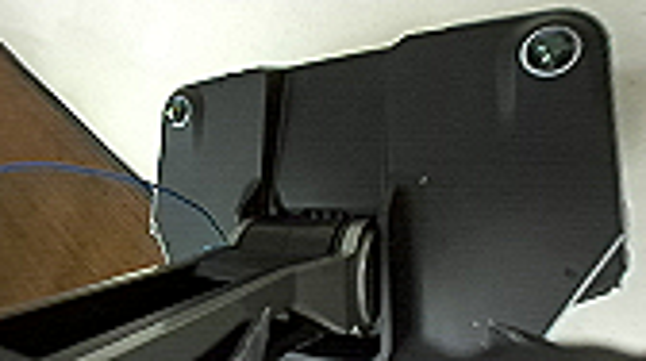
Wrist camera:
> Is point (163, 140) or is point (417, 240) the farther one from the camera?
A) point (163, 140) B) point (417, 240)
A
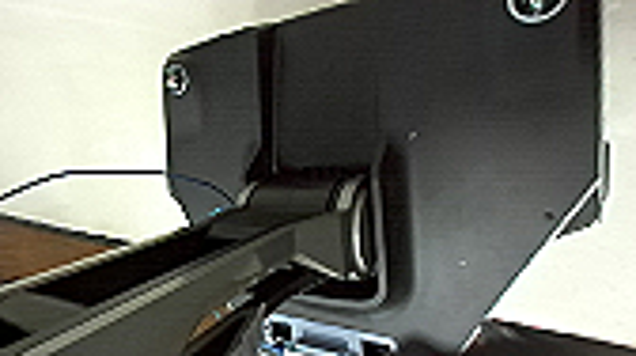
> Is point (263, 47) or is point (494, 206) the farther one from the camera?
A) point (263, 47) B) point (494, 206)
A
